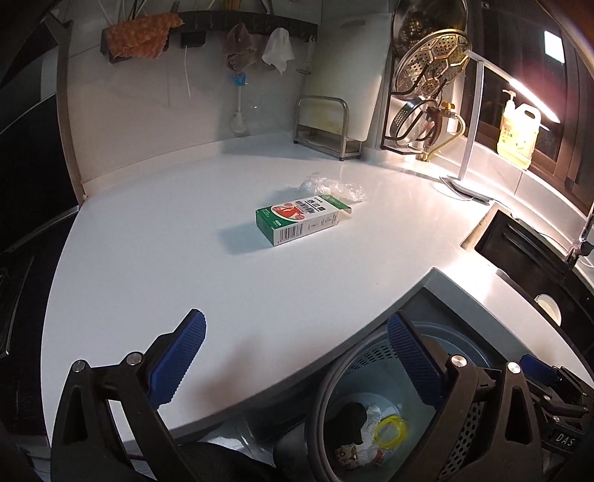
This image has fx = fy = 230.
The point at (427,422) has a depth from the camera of 281 mm.
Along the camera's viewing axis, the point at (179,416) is 114 mm out.
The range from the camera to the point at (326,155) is 599 mm.
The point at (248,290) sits 215 mm from the camera.
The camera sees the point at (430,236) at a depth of 310 mm.
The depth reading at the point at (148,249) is 252 mm.
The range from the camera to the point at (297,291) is 219 mm.
